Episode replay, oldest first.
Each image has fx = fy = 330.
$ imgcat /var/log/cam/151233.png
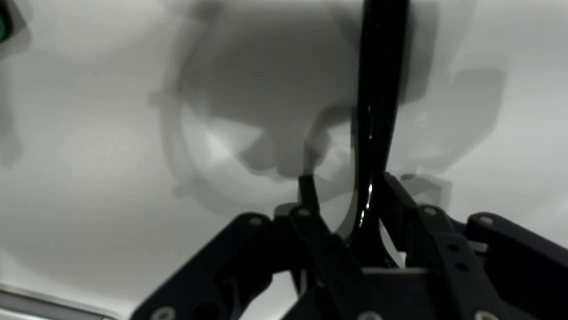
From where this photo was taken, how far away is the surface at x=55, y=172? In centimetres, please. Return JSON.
{"result_cm": 16.2}

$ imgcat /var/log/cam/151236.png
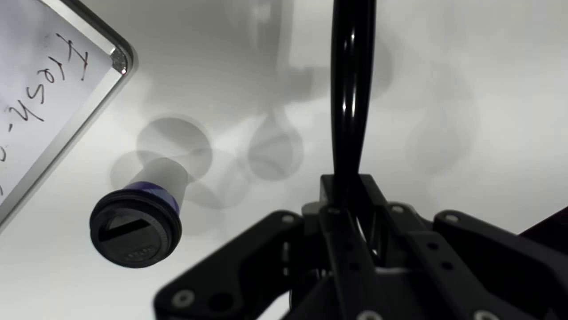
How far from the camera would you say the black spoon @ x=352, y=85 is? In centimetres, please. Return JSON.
{"result_cm": 14.4}

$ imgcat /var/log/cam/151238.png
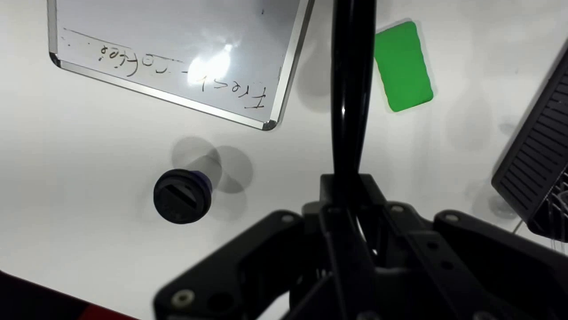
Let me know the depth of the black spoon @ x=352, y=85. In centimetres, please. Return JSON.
{"result_cm": 14.4}

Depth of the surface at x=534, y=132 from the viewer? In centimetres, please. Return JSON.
{"result_cm": 41.1}

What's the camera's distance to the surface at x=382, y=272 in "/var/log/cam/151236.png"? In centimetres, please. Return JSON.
{"result_cm": 9.5}

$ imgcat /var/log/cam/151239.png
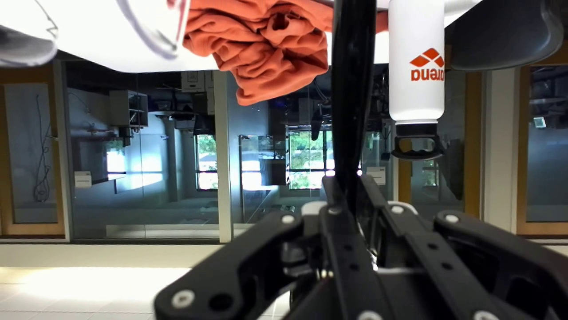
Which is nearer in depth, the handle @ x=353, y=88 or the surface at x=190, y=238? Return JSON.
{"result": "handle @ x=353, y=88"}

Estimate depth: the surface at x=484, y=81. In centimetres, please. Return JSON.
{"result_cm": 380.8}

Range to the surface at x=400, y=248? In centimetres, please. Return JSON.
{"result_cm": 10.6}

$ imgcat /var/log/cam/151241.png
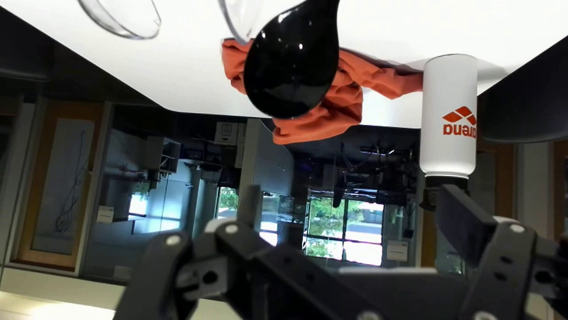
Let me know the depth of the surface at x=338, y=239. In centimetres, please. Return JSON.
{"result_cm": 510.8}

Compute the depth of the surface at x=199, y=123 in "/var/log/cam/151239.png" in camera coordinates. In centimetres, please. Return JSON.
{"result_cm": 492.5}

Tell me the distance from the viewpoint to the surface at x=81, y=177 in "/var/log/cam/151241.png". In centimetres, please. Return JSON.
{"result_cm": 418.6}

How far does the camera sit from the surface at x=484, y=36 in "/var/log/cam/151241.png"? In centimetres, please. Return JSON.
{"result_cm": 49.0}

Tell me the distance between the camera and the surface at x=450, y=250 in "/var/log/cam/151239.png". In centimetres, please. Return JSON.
{"result_cm": 9.6}

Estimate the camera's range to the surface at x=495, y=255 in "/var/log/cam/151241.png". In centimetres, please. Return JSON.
{"result_cm": 9.3}

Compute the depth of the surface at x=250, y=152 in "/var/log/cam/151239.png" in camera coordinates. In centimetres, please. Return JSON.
{"result_cm": 451.9}

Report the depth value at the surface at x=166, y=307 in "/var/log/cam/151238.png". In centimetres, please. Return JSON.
{"result_cm": 7.9}

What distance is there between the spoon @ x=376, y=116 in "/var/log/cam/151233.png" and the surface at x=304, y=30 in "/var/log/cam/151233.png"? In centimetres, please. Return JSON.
{"result_cm": 5.1}

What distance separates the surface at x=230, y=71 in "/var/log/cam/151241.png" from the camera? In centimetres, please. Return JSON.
{"result_cm": 64.5}

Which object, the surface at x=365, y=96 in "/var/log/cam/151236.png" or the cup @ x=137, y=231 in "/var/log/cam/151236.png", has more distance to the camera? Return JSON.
{"result": "cup @ x=137, y=231 in \"/var/log/cam/151236.png\""}

